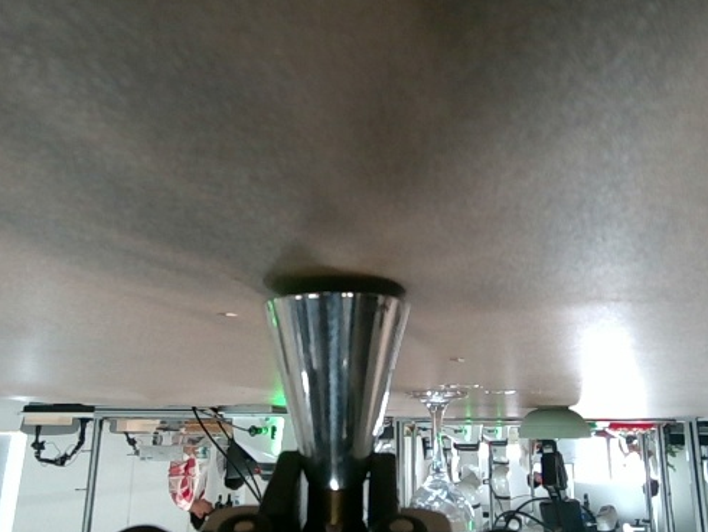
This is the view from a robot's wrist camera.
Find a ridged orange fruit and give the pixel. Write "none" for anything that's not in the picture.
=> none
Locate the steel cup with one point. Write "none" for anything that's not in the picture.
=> (336, 374)
